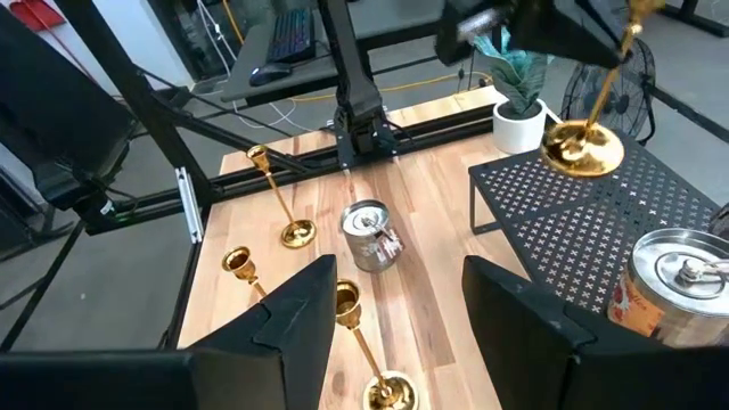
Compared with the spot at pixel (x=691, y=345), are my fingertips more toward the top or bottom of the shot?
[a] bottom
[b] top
b
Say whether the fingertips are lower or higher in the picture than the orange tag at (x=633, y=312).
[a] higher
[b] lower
a
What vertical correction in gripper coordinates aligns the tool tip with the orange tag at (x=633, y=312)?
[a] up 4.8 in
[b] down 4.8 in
b
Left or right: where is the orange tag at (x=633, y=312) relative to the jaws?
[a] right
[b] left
a
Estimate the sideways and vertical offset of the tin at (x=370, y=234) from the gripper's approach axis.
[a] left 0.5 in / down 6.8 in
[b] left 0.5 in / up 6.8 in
a
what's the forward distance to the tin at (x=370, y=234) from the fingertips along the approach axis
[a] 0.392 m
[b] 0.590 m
a
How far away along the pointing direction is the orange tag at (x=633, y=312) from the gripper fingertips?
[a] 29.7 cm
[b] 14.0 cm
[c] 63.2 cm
b
